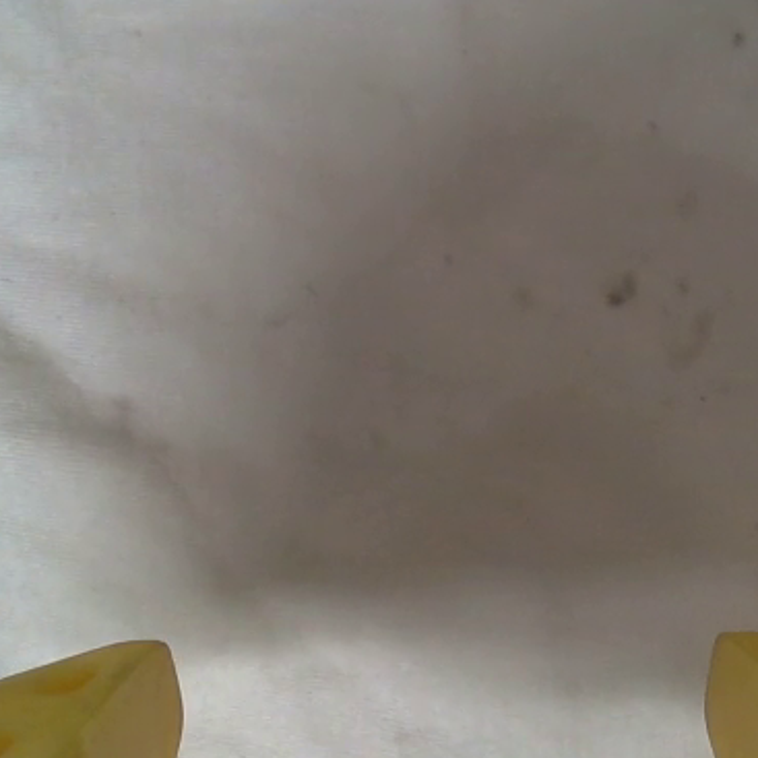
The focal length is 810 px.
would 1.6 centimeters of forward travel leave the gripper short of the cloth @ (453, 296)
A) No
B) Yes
B

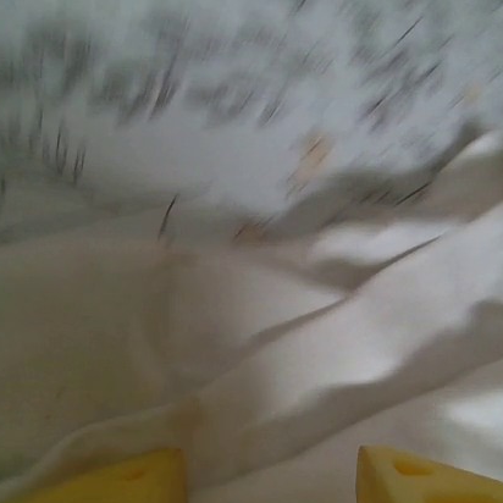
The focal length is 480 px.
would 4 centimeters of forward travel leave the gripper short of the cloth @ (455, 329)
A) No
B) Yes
B

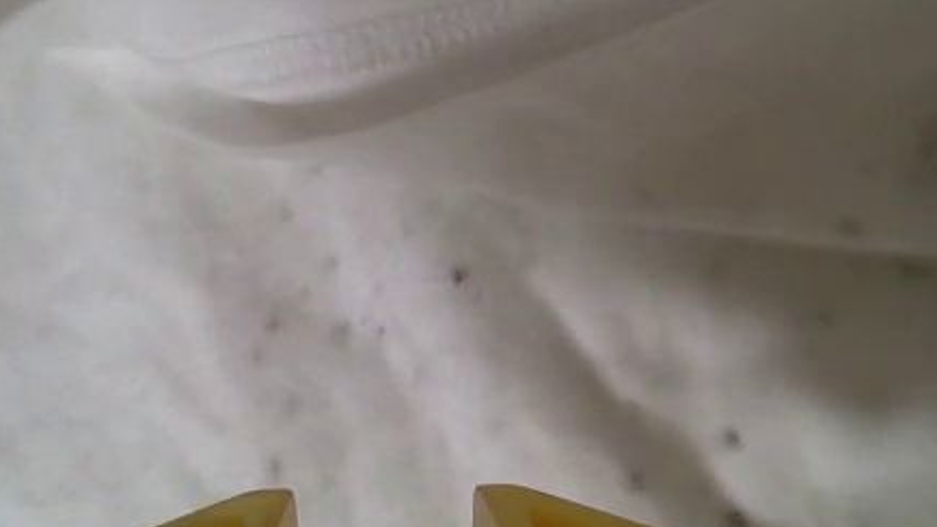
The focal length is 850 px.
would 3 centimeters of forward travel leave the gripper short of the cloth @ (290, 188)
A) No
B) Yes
B

